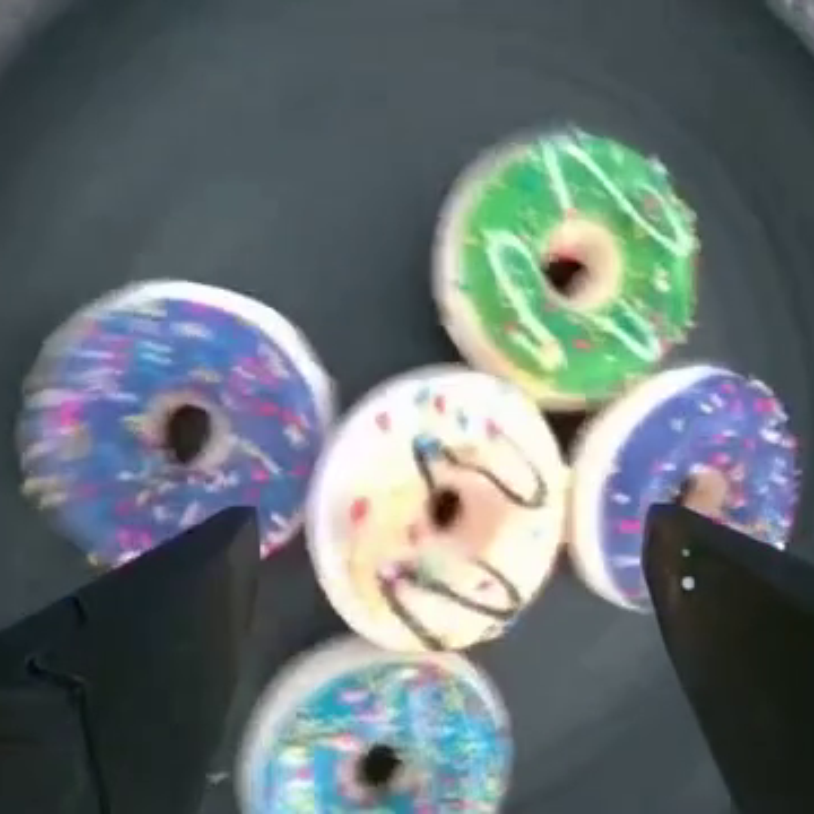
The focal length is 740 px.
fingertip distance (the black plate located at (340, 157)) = 0.069 m
